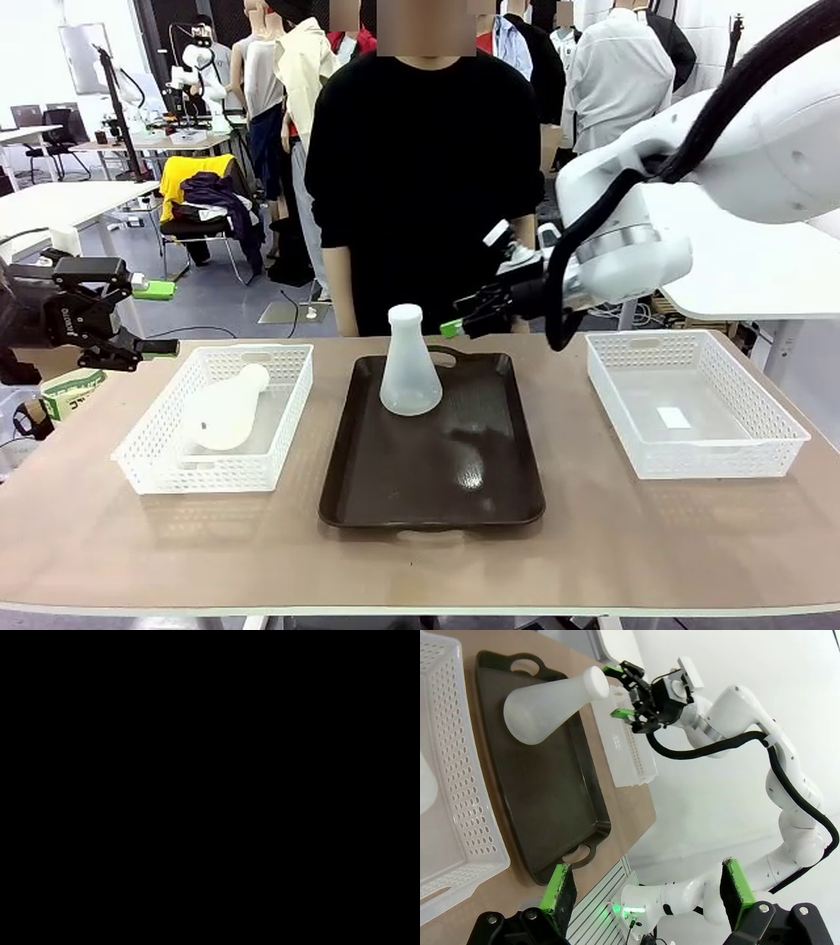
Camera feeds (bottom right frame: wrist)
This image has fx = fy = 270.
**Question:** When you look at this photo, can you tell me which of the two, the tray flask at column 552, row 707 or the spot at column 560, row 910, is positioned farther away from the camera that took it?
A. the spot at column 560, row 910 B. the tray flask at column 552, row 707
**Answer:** B

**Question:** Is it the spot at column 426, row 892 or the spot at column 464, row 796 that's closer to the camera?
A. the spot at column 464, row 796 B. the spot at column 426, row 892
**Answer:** B

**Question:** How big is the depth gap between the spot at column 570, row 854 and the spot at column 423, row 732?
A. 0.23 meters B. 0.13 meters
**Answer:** A

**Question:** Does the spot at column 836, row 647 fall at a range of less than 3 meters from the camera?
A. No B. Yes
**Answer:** B

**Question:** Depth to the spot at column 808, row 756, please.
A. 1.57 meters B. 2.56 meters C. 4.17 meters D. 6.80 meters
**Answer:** A

